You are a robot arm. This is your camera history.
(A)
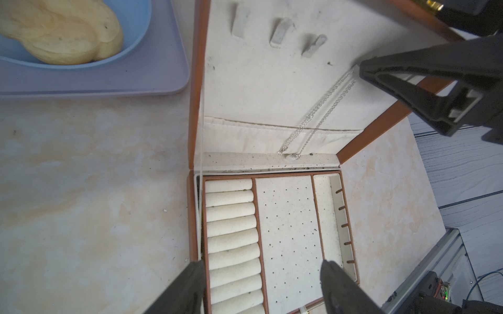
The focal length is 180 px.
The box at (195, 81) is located 4 inches from the end effector's fingertips.
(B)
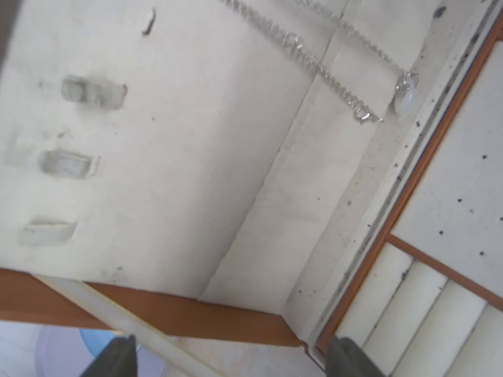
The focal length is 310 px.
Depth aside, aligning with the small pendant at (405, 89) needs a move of 3 inches to the right and 2 inches up.
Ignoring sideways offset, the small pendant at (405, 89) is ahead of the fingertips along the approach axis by 3 inches.
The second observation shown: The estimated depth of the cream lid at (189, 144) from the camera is 5 inches.
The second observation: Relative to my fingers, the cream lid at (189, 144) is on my left.
